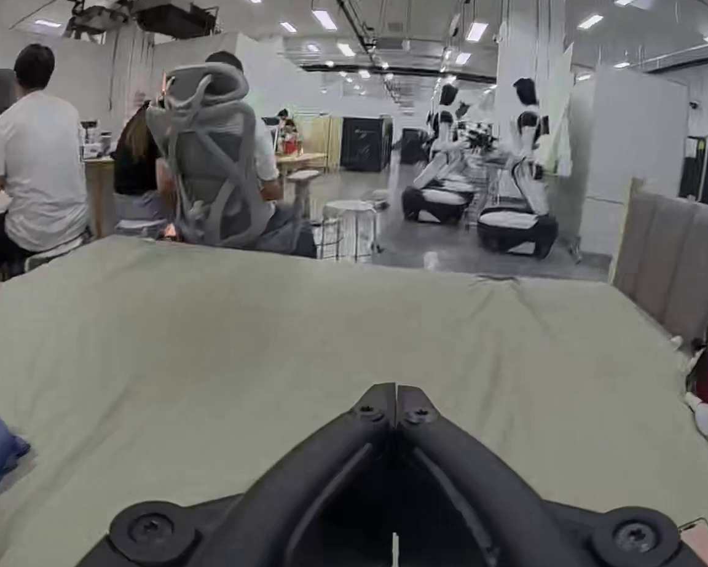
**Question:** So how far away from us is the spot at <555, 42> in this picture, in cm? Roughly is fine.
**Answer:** 408 centimetres

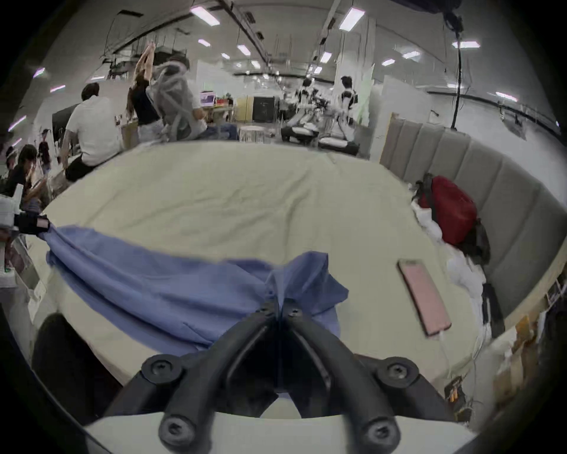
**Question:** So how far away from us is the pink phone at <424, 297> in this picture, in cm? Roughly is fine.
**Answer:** 21 centimetres

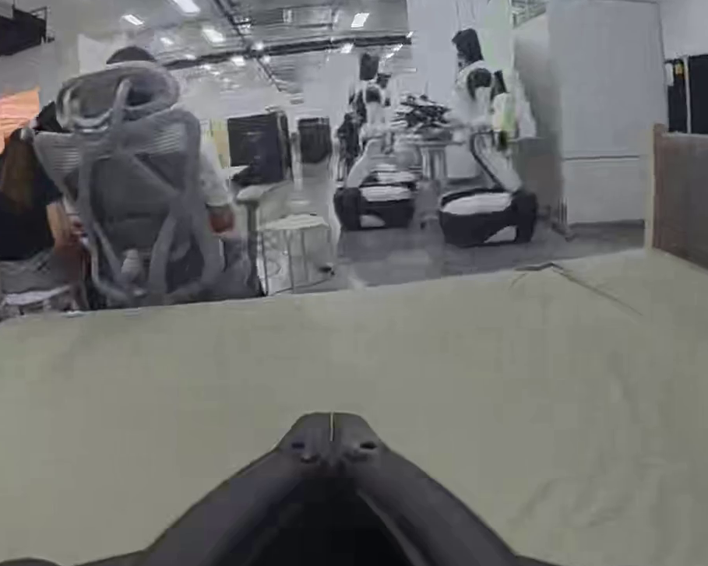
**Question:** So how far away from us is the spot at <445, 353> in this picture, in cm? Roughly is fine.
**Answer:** 79 centimetres

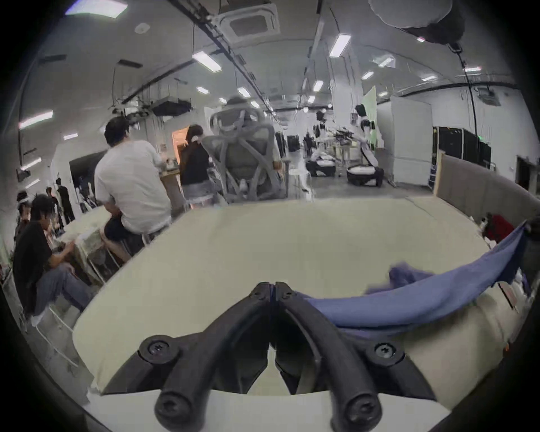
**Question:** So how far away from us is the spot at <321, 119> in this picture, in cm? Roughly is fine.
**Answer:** 309 centimetres

